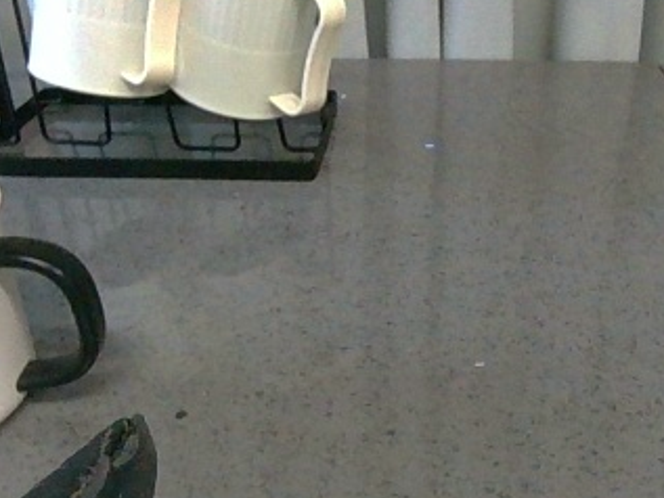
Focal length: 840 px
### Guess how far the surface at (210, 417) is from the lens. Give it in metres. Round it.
0.34 m

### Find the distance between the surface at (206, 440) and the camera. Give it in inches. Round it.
13 in

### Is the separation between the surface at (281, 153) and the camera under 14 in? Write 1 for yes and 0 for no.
0

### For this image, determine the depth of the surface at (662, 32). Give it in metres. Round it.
0.73 m

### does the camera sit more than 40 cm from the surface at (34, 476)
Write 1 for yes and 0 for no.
0

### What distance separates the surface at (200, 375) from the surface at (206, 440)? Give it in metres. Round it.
0.04 m

